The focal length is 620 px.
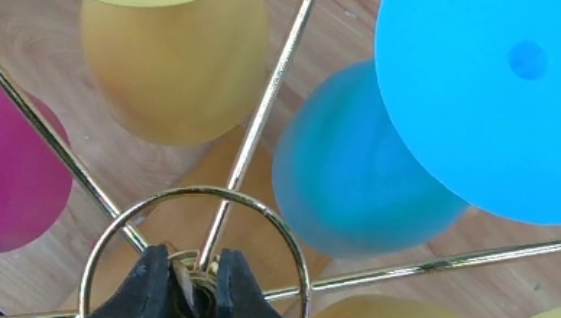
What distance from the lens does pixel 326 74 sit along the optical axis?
0.50 metres

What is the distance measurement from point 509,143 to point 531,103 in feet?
0.04

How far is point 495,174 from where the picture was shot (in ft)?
0.47

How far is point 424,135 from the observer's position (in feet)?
0.47

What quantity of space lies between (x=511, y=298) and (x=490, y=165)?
1.296ft

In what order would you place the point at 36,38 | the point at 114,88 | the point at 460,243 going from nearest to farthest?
the point at 114,88
the point at 36,38
the point at 460,243

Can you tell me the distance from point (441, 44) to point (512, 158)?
30mm

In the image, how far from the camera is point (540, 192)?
144 mm

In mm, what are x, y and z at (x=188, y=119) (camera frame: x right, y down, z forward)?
(-37, -16, 244)

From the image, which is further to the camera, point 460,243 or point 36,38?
point 460,243

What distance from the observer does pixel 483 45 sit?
0.482ft

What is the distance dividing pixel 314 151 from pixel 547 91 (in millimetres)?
89

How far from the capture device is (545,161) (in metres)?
0.14

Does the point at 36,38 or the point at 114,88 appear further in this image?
the point at 36,38

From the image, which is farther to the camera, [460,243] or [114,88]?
[460,243]

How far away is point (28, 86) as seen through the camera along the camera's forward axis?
1.514 ft

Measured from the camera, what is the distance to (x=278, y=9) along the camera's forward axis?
50.0cm

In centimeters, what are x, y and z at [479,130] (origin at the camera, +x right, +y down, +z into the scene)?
(4.4, -0.6, 14.4)

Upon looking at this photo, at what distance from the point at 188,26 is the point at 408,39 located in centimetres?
9.0

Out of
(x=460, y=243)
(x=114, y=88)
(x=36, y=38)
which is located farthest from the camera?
(x=460, y=243)

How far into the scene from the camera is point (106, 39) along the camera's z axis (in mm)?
219

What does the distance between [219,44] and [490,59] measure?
104 mm

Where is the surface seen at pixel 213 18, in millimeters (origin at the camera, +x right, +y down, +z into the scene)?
(-23, -48, 213)
